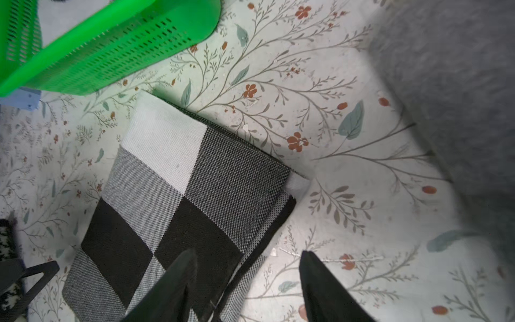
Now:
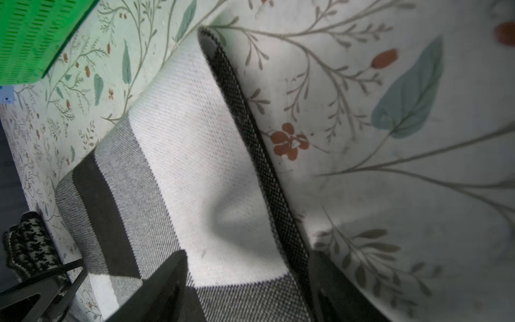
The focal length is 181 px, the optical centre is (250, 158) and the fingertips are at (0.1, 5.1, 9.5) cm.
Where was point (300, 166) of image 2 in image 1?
[303, 155]
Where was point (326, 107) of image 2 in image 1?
[317, 125]
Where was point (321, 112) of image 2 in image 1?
[315, 127]
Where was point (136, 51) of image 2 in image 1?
[198, 86]
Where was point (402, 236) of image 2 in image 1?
[355, 188]
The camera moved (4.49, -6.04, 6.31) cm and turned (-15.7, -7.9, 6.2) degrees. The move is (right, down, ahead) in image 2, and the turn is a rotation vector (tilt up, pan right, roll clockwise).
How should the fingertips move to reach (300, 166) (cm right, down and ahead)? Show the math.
Same point in image 1: (303, 155)
Lens distortion: small
Corrected for the turn = (303, 155) rotated by (15.7, 7.9, -6.2) degrees = (331, 94)
Disparity in y = 94 - 166 = -72 px
Pixels from centre = 94 - 158 = -64 px
Depth = (focal length * move down - pixels from centre * move ahead) / disparity = (181 * (-6.04) - (-64) * 6.31) / (-72) = (-1093.24 - (-403.84)) / (-72) = -689.4 / (-72) = 9.6 cm
Right of the camera = (x - centre x) * depth / focal length = (300 - 250) * 9.6 / 181 = 2.7 cm
Down from the camera = (y - centre y) * depth / focal length = (166 - 158) * 9.6 / 181 = 0.4 cm
Offset = (right, down, depth) - fingertips = (2.7, 0.4, 9.6) - (0.1, 5.1, 9.5) = (2.6, -4.7, 0.1) cm
Between the fingers? no
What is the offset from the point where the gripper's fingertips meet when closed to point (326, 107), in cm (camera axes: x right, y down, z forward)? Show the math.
Same point in image 1: (317, 125)
Lens distortion: small
Corrected for the turn = (317, 125) rotated by (15.7, 7.9, -6.2) degrees = (348, 55)
Disparity in y = 55 - 107 = -52 px
Pixels from centre = 55 - 158 = -103 px
Depth = (focal length * move down - pixels from centre * move ahead) / disparity = (181 * (-6.04) - (-103) * 6.31) / (-52) = (-1093.24 - (-649.93)) / (-52) = -443.31 / (-52) = 8.5 cm
Right of the camera ≈ 3.6 cm
Down from the camera ≈ -2.2 cm
Offset = (right, down, depth) - fingertips = (3.6, -2.2, 8.5) - (0.1, 5.1, 9.5) = (3.5, -7.3, -1.0) cm
Between the fingers? no
